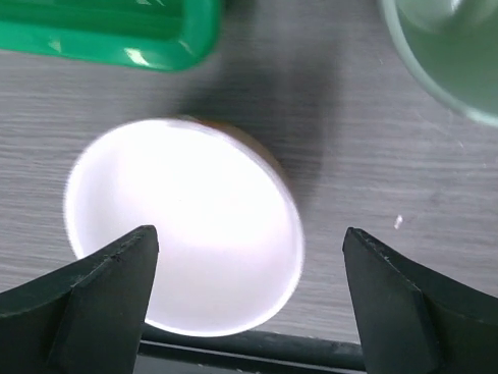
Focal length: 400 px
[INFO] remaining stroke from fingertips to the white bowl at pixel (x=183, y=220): 56 mm.
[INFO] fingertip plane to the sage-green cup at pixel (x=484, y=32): 81 mm.
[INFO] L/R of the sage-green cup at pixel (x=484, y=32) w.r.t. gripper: Right.
